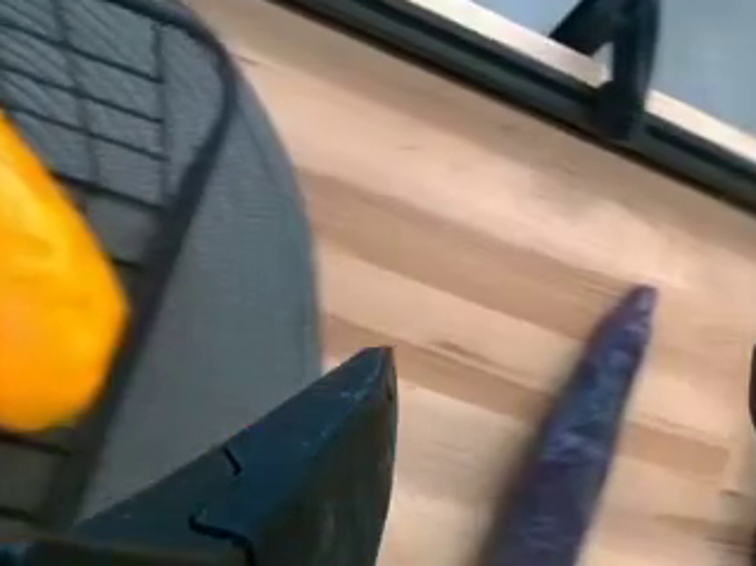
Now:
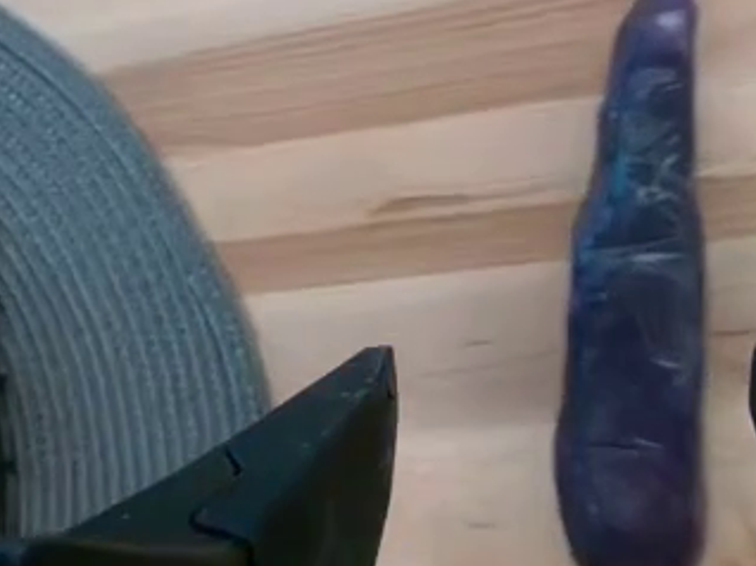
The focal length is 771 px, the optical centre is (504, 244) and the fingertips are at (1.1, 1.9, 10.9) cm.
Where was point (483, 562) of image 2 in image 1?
out of view
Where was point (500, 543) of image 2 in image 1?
out of view
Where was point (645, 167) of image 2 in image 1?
[604, 401]
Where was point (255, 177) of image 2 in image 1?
[368, 283]
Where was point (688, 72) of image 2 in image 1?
[638, 362]
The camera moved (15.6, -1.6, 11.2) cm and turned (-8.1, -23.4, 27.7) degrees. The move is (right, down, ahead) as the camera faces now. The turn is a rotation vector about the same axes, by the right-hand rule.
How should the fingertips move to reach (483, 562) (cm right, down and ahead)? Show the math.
Same point in image 1: out of view, so can't triangulate
Estimated depth ≈ 21.5 cm
Right of the camera = (x - centre x) · depth / focal length = (483 - 504) · 21.5 / 771 = -0.6 cm
Down from the camera = (y - centre y) · depth / focal length = (562 - 244) · 21.5 / 771 = 8.9 cm
From the fingertips = (right, down, depth) - fingertips = (-0.6, 8.9, 21.5) - (1.1, 1.9, 10.9) = (-1.7, 7.0, 10.6) cm
Between the fingers? no
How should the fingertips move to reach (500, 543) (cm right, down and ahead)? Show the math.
Same point in image 1: out of view, so can't triangulate
Estimated depth ≈ 21.5 cm
Right of the camera = (x - centre x) · depth / focal length = (500 - 504) · 21.5 / 771 = -0.1 cm
Down from the camera = (y - centre y) · depth / focal length = (543 - 244) · 21.5 / 771 = 8.3 cm
From the fingertips = (right, down, depth) - fingertips = (-0.1, 8.3, 21.5) - (1.1, 1.9, 10.9) = (-1.2, 6.4, 10.6) cm
Between the fingers? no
